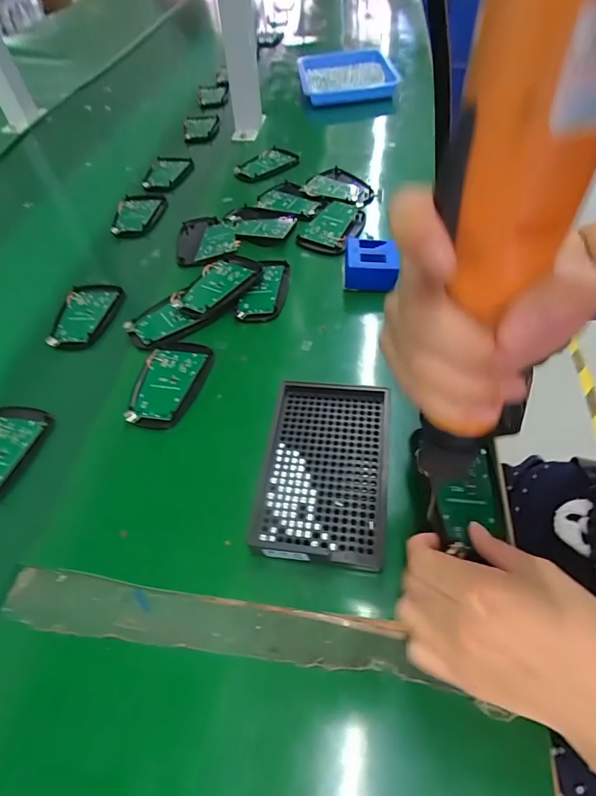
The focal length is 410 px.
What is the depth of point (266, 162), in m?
0.604
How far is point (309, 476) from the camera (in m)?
0.298
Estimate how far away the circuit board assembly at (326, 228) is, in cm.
50.2
